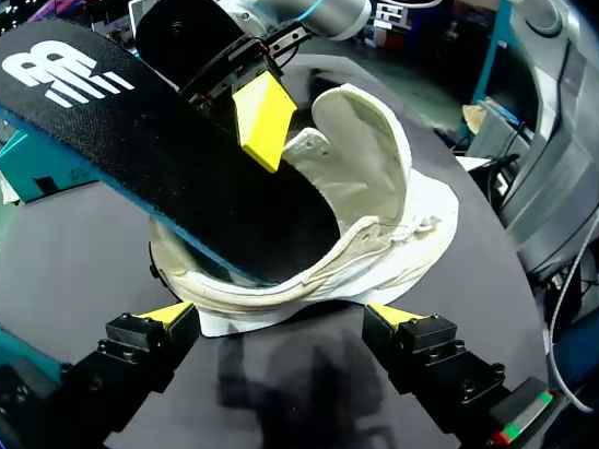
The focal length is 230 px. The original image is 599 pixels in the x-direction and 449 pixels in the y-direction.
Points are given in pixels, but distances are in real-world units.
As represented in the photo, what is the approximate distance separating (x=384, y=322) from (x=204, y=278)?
0.091 metres

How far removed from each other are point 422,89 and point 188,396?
398.0 centimetres

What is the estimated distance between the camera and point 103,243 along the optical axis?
20.9 centimetres

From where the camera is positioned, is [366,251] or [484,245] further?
[484,245]

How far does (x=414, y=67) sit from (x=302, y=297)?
5488mm

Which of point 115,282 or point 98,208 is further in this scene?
point 98,208

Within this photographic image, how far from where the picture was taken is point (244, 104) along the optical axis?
92mm

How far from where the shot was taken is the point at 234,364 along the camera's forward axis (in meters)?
0.159

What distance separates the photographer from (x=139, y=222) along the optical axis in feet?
0.760

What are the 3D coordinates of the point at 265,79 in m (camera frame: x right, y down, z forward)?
(-0.017, -0.073, 0.099)

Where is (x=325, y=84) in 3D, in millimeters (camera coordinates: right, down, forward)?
(65, -340, 488)

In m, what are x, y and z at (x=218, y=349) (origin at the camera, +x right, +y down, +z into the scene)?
(-0.067, 0.105, 0.165)

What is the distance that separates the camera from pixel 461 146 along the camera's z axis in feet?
5.464

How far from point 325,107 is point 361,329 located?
176 mm

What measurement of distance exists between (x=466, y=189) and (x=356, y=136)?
29.2cm

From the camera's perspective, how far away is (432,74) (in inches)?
138.05

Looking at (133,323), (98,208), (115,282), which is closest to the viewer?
(133,323)

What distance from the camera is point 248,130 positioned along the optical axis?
0.276 ft

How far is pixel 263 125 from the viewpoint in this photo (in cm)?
9.0

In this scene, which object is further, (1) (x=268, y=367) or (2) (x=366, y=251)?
(1) (x=268, y=367)

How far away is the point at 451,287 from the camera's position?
0.679 feet

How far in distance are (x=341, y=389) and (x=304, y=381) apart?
0.104 feet

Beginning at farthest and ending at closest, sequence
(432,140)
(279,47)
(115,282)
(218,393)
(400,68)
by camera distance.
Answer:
(400,68), (432,140), (115,282), (218,393), (279,47)
